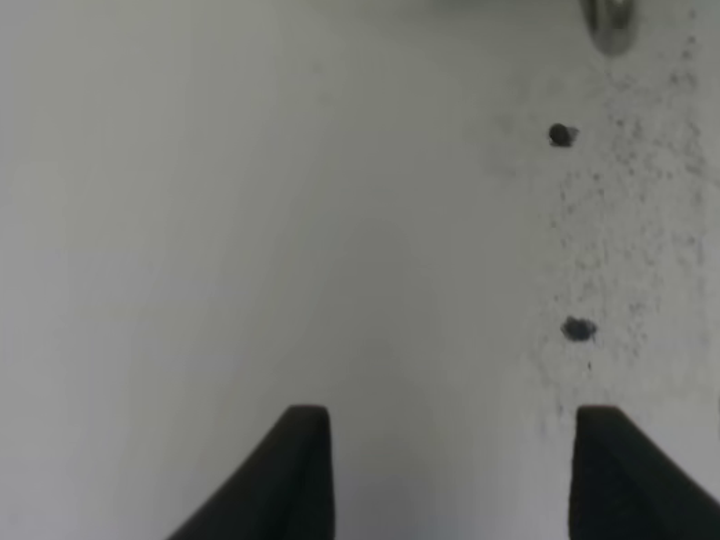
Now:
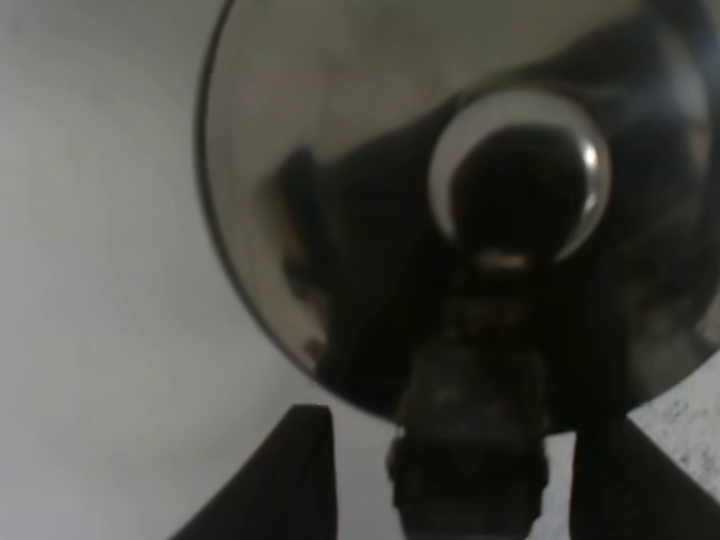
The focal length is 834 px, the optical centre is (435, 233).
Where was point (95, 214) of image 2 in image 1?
out of view
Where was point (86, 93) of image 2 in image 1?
out of view
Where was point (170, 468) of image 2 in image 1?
[250, 16]
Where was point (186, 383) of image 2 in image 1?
out of view
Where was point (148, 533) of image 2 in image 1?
[219, 61]
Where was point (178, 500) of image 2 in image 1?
[248, 43]
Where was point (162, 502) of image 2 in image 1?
[236, 40]
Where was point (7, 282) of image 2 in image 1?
out of view
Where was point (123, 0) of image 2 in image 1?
out of view
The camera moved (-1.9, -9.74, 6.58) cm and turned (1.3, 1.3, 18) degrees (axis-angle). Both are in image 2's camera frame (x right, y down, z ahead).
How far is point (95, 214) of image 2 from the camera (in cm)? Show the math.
In image 1: out of view, so can't triangulate
Estimated depth: about 19.3 cm
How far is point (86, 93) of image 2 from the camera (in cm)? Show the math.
In image 1: out of view, so can't triangulate
Estimated depth: about 18.8 cm
